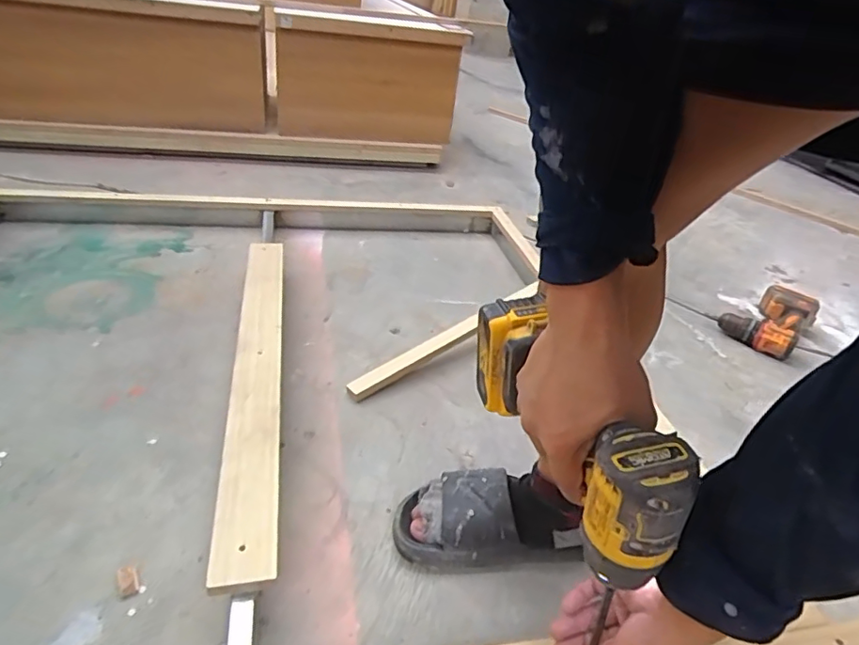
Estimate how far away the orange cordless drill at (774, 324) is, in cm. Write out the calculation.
Edges: (717, 317), (791, 353)
True size ≈ 18.3 cm
Size in the image = sqrt((791 - 717)^2 + (353 - 317)^2) = 82 px
Focal length ≈ 550 px
Depth = focal length * true size / size in the image = 550 * 18.3 / 82 = 122.7 cm
